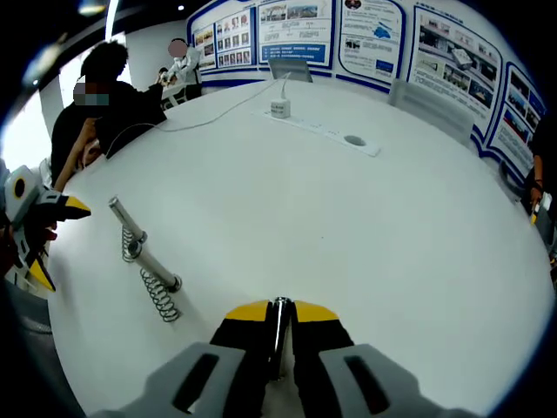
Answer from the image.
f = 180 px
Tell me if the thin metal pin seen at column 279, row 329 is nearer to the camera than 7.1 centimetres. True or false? false
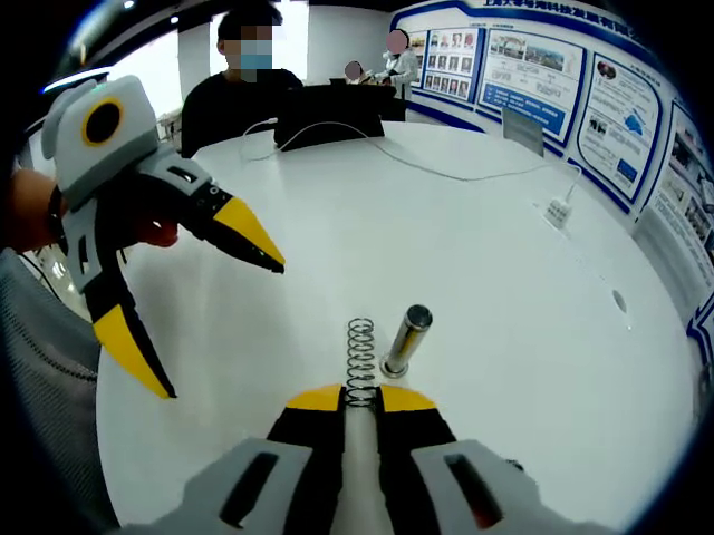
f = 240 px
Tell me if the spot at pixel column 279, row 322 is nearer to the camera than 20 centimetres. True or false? true
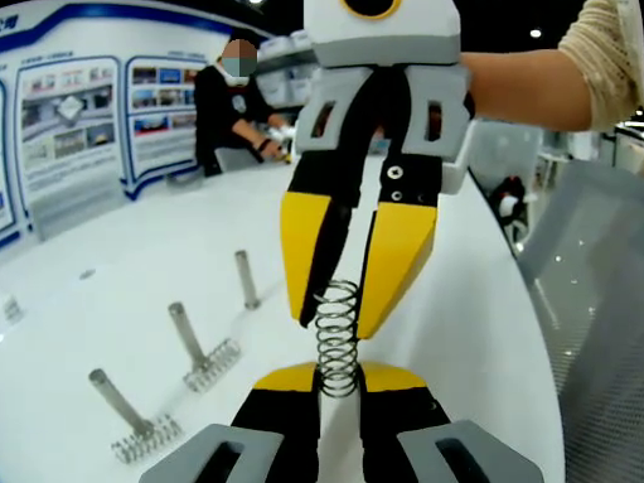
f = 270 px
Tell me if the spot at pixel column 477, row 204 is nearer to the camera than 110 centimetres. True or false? true
